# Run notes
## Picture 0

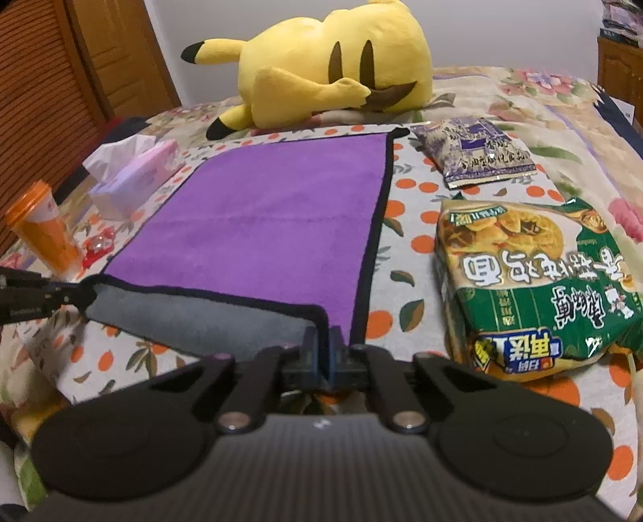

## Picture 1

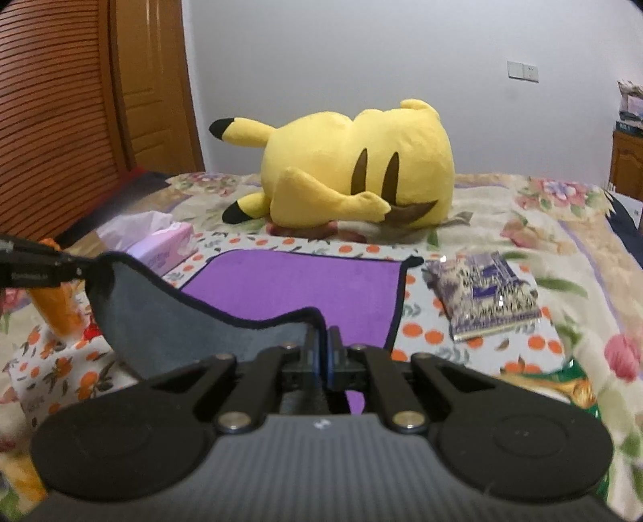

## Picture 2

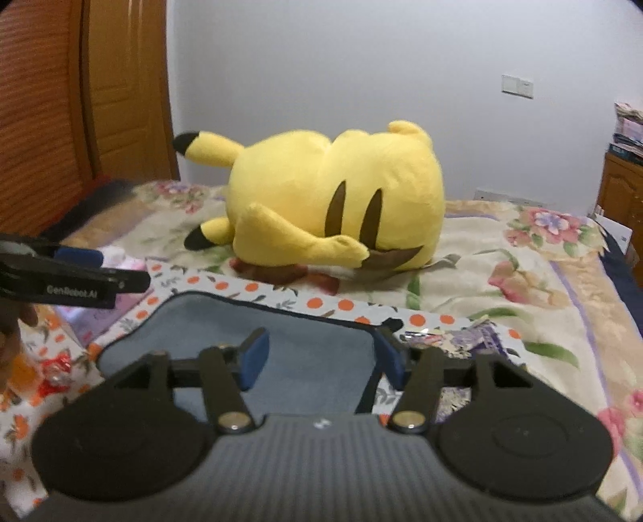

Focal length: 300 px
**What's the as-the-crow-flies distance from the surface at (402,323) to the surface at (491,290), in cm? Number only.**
20.1

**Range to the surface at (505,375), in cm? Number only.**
7.4

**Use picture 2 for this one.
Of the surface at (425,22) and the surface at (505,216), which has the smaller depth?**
surface at (505,216)

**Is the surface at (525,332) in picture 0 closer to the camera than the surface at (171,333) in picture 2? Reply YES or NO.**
YES

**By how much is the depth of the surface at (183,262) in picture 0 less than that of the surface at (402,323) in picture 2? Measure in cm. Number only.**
10.4

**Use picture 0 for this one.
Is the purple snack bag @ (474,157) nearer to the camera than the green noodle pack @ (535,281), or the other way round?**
green noodle pack

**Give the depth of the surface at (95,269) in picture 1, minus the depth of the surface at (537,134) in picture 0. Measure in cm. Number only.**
-13.2

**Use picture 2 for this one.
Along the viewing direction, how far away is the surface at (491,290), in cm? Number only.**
44.4

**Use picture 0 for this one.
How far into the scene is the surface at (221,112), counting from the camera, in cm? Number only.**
80.0

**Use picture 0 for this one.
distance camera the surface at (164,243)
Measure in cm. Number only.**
29.5

